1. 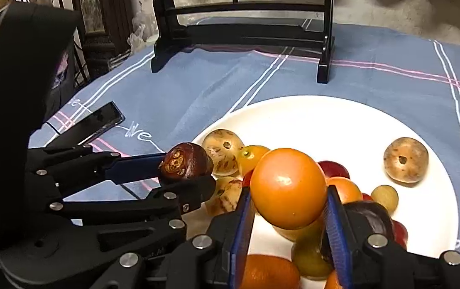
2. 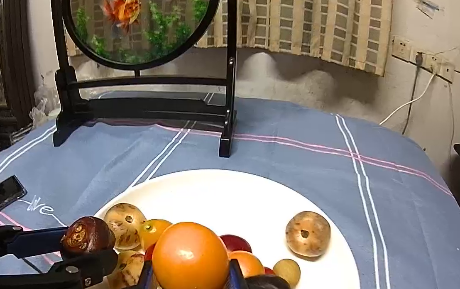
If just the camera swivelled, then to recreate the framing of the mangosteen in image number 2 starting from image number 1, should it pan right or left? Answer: Right
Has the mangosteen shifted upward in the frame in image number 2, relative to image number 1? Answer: No
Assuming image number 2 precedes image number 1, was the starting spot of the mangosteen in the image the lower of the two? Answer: Yes
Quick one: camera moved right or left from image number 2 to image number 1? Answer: Left
